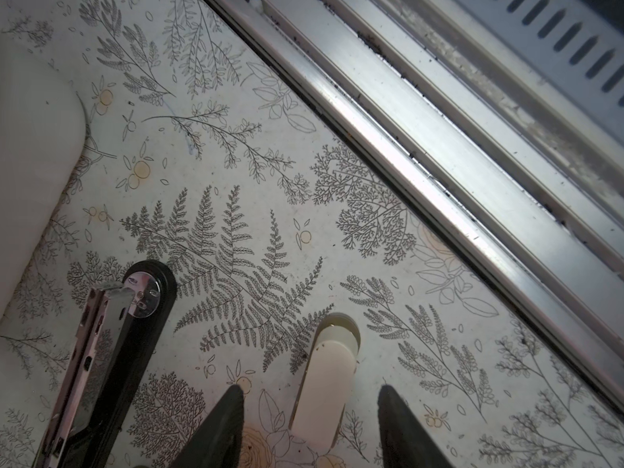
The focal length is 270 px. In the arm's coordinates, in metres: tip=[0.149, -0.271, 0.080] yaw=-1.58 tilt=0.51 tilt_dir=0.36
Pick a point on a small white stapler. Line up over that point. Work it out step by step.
Small white stapler: pixel (326, 388)
Going straight down, the gripper lands at: (324, 359)
Offset right in the image ≈ 0.000 m
Offset up in the image ≈ -0.014 m
Image right, in the arm's axes = (cos(yaw), sin(yaw)) = (cos(-1.58), sin(-1.58)) = (-0.009, -1.000)
Image up, in the arm's axes = (-sin(yaw), cos(yaw)) = (1.000, -0.009)
Move = offset right * image right + offset up * image up = 0.000 * (-0.009, -1.000) + (-0.014) * (1.000, -0.009) = (-0.014, 0.000) m
Target = tip + move = (0.149, -0.271) + (-0.014, 0.000) = (0.135, -0.271) m
Length of the move = sqrt((-0.014)^2 + 0.000^2) = 0.014 m
Lined up to begin with (within 0.02 m)? 0.014 < 0.02, so yes
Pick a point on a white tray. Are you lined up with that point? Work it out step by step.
White tray: pixel (4, 182)
Going straight down, the gripper lands at: (324, 359)
Offset right in the image ≈ -0.185 m
Offset up in the image ≈ 0.086 m
Image right, in the arm's axes = (cos(yaw), sin(yaw)) = (cos(-1.58), sin(-1.58)) = (-0.009, -1.000)
Image up, in the arm's axes = (-sin(yaw), cos(yaw)) = (1.000, -0.009)
Move = offset right * image right + offset up * image up = -0.185 * (-0.009, -1.000) + 0.086 * (1.000, -0.009) = (0.088, 0.184) m
Target = tip + move = (0.149, -0.271) + (0.088, 0.184) = (0.237, -0.087) m
Length of the move = sqrt(0.088^2 + 0.184^2) = 0.204 m
Lined up (within 0.02 m)? 0.204 >= 0.02, so no
